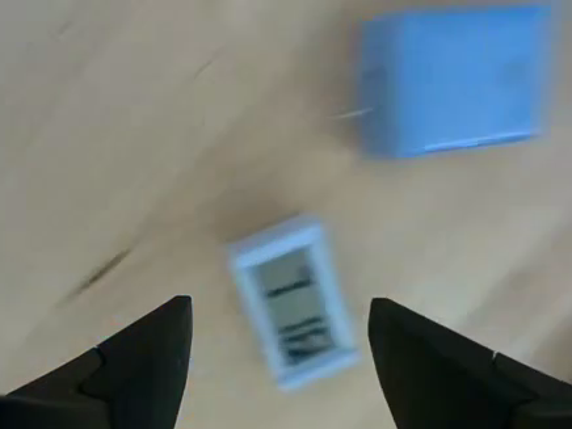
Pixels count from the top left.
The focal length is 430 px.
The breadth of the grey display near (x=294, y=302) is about 21 millimeters.
